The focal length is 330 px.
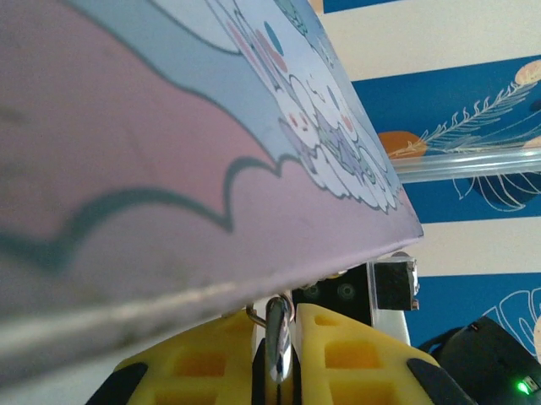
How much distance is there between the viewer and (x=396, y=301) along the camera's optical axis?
18.4 cm

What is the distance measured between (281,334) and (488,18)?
1.650 feet

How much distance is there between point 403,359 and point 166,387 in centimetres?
4.5

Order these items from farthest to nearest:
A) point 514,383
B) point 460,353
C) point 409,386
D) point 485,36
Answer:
point 485,36
point 460,353
point 514,383
point 409,386

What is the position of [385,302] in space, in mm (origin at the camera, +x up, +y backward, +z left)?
(-56, -183, -63)

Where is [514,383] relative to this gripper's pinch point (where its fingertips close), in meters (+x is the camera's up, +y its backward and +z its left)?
(-0.068, -0.093, -0.136)

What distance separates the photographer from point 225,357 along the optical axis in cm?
6.8

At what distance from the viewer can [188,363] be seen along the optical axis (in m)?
0.07

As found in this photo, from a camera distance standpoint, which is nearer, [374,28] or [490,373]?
[490,373]

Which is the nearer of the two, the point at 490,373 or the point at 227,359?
the point at 227,359

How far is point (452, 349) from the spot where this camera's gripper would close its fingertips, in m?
0.18

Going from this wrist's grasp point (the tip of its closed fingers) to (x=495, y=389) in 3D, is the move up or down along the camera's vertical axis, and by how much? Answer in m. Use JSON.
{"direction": "down", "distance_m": 0.072}

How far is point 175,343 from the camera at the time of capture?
0.234ft

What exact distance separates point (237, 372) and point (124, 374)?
0.02 m

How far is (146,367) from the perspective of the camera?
6.3cm

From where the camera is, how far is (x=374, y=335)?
0.242 ft

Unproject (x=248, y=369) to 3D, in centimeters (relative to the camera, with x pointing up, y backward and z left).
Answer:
(-3.2, -6.3, 0.4)

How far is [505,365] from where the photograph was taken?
19.4 centimetres

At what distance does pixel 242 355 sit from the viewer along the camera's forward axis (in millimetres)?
67

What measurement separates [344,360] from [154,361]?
4.0cm

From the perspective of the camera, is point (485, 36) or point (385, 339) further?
point (485, 36)

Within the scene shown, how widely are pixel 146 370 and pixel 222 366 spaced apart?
15mm

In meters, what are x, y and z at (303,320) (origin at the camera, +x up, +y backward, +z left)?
(-0.029, -0.082, -0.008)

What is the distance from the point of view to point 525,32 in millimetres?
415

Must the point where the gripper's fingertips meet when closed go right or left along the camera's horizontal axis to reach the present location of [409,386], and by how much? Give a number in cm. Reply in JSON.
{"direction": "right", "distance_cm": 2.2}

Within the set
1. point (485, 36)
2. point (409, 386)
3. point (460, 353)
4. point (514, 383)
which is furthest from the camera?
point (485, 36)
